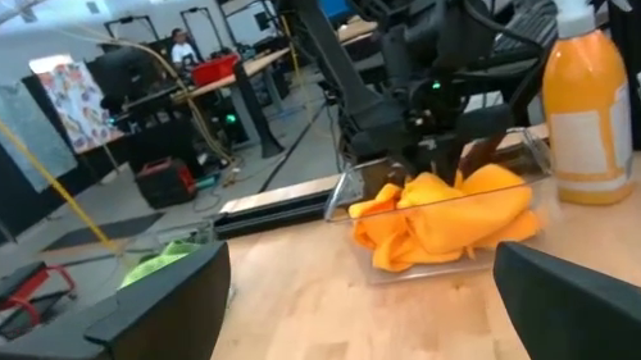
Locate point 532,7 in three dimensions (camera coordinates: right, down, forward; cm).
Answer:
(66.6, -54.2, 130.5)

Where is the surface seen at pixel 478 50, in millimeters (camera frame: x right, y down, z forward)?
(156, -127, 410)

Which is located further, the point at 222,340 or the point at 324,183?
the point at 324,183

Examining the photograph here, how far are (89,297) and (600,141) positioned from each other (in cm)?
330.3

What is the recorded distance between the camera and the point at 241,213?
82.2 centimetres

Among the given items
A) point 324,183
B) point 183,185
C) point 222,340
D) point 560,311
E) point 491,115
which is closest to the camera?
point 560,311

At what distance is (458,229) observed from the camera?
43.8 cm

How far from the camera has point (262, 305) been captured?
550 millimetres

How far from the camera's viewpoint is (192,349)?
3.29 inches

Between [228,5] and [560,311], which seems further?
[228,5]

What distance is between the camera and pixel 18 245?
4.942m

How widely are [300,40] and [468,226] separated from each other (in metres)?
0.340

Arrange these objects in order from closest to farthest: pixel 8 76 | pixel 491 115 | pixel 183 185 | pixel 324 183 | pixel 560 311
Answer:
pixel 560 311 < pixel 491 115 < pixel 324 183 < pixel 183 185 < pixel 8 76

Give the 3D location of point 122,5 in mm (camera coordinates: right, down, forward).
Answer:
(-2580, -2269, 5490)

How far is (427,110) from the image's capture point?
45.7cm

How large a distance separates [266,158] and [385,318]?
412.9cm

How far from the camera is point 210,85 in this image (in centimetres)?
461.8

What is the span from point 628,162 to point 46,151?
6690 millimetres

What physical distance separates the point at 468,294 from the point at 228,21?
582.0 centimetres

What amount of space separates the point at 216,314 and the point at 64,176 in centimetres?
677.9

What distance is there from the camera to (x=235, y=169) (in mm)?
4568

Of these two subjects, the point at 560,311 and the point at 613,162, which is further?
the point at 613,162

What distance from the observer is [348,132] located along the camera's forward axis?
0.589 m
